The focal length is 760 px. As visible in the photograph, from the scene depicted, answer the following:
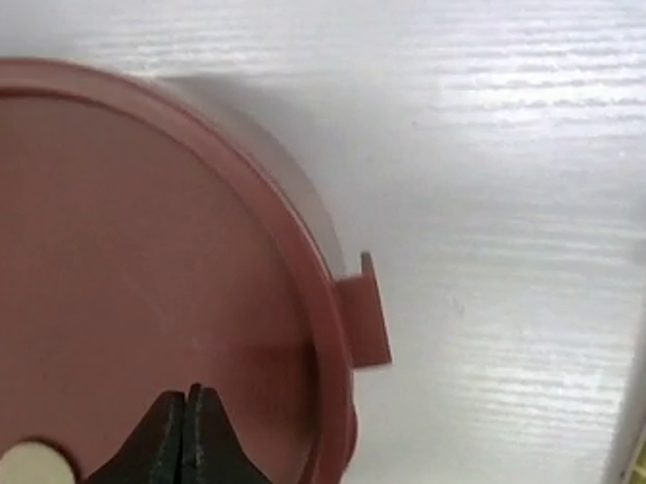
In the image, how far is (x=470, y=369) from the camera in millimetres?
261

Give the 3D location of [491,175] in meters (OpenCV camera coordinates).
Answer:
(0.052, -0.020, 0.250)

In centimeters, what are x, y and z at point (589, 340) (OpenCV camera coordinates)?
(8.5, 3.3, 25.8)

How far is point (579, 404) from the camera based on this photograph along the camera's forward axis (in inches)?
10.30

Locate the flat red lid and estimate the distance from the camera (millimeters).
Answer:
(58, 287), 169 millimeters

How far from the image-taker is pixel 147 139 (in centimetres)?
16.2

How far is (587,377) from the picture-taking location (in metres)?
0.260

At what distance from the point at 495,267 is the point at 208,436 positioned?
162mm

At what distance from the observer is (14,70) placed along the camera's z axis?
0.513 ft

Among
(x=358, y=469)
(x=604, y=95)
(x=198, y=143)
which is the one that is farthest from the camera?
(x=358, y=469)

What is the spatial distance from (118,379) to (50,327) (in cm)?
2.0

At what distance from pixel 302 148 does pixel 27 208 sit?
4.16 inches

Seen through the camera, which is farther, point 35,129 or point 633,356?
point 633,356

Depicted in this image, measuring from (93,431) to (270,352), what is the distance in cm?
4.8

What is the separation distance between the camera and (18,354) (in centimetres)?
17.2

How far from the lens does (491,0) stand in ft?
0.790

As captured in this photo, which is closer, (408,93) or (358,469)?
(408,93)

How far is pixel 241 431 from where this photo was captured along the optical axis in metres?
0.171
